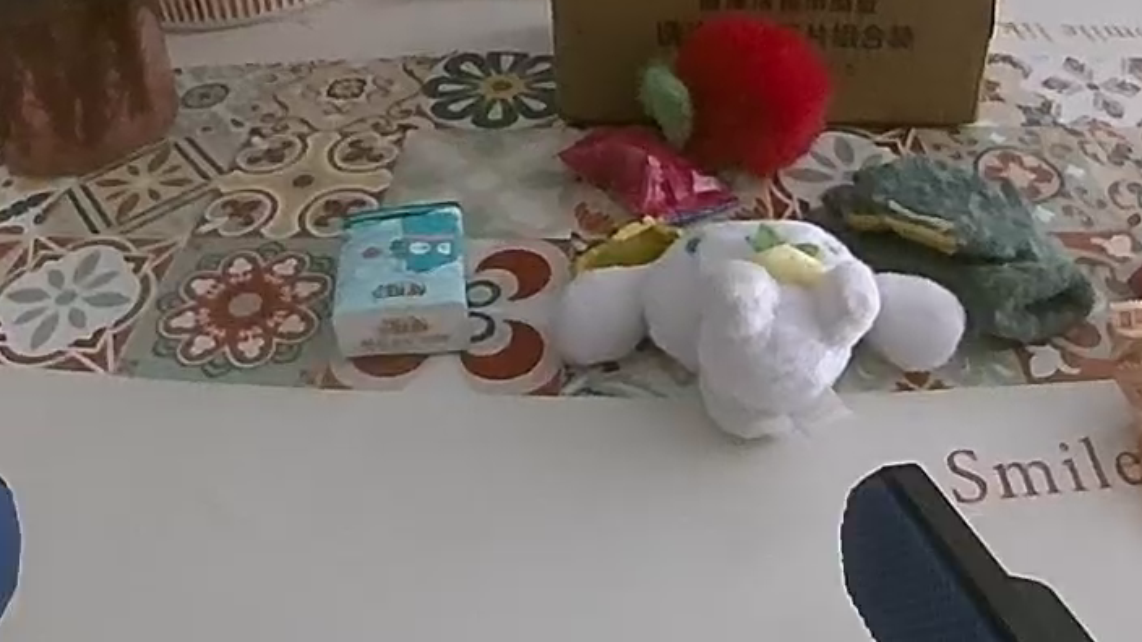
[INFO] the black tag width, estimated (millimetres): not in view
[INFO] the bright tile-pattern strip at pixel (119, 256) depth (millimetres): 476
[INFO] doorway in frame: N
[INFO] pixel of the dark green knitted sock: (962, 248)
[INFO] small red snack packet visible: Y
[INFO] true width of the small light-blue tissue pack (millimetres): 53
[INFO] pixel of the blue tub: not in view
